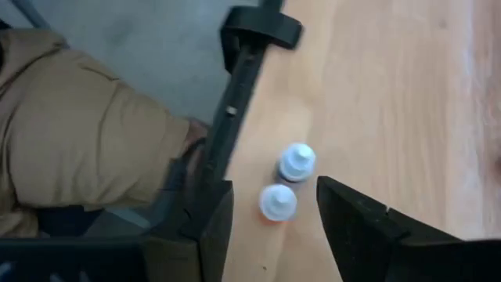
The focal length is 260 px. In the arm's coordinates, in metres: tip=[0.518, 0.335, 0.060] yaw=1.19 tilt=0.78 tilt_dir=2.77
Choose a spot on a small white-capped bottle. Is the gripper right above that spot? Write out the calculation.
Small white-capped bottle: pixel (298, 157)
Spot straight below the gripper: (275, 187)
Offset right in the image ≈ 0.011 m
Offset up in the image ≈ 0.014 m
Image right, in the arm's axes = (cos(yaw), sin(yaw)) = (cos(1.19), sin(1.19)) = (0.372, 0.928)
Image up, in the arm's axes = (-sin(yaw), cos(yaw)) = (-0.928, 0.372)
Move = offset right × image right + offset up × image up = 0.011 × (0.372, 0.928) + 0.014 × (-0.928, 0.372) = (-0.009, 0.015) m
New position = tip + move = (0.518, 0.335) + (-0.009, 0.015) = (0.509, 0.350) m
Length of the move = √((-0.009)² + 0.015²) = 0.017 m
Lined up (within 0.02 m)? 0.017 < 0.02, so yes
